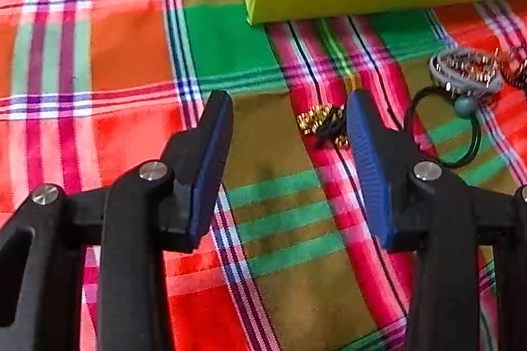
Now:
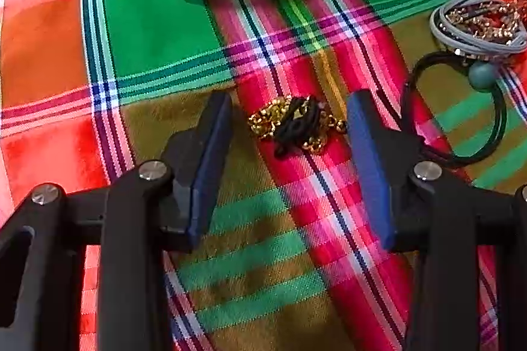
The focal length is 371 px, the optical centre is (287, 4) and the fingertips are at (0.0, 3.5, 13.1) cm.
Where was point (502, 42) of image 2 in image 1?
[482, 84]
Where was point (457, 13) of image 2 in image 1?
[450, 59]
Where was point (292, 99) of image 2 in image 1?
[331, 107]
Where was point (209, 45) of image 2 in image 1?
[269, 62]
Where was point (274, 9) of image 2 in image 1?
[317, 42]
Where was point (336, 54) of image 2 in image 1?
[361, 79]
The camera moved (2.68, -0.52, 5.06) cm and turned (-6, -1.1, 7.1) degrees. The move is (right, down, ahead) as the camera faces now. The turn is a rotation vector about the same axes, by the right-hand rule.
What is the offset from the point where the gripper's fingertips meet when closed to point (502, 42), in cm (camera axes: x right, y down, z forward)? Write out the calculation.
Same point in image 1: (482, 84)
Lens distortion: too large to triangulate
Estimated depth ≈ 14.3 cm
Right of the camera ≈ 9.4 cm
Down from the camera ≈ 1.7 cm
Offset = (right, down, depth) - fingertips = (9.4, 1.7, 14.3) - (0.0, 3.5, 13.1) = (9.4, -1.8, 1.2) cm
Would the fingertips close on that exact spot? no
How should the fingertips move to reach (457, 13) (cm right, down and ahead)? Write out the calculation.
Same point in image 1: (450, 59)
Lens distortion: too large to triangulate
Estimated depth ≈ 15.4 cm
Right of the camera ≈ 7.6 cm
Down from the camera ≈ 0.4 cm
Offset = (right, down, depth) - fingertips = (7.6, 0.4, 15.4) - (0.0, 3.5, 13.1) = (7.6, -3.1, 2.3) cm
Would the fingertips close on that exact spot? no
